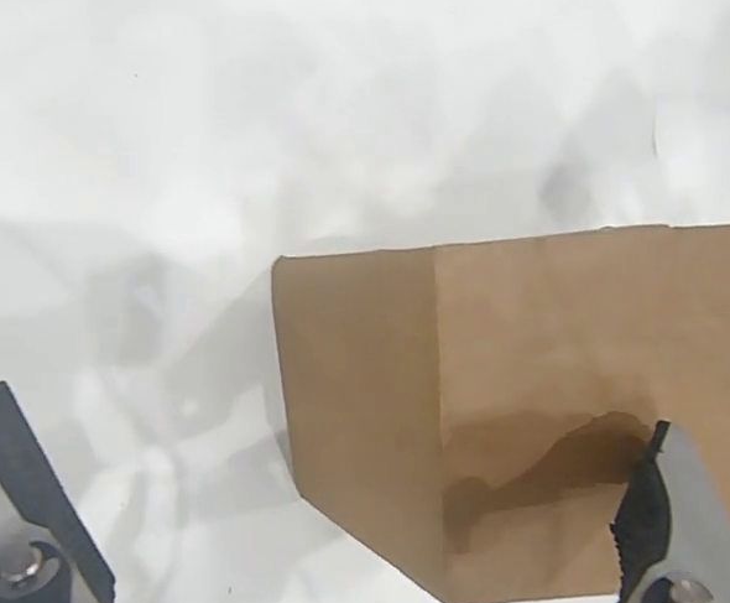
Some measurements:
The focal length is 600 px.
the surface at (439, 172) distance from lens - 8.3 inches
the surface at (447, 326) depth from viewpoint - 4.5 inches
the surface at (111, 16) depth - 6.2 inches
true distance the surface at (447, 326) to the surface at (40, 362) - 4.1 inches
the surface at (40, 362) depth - 5.8 inches
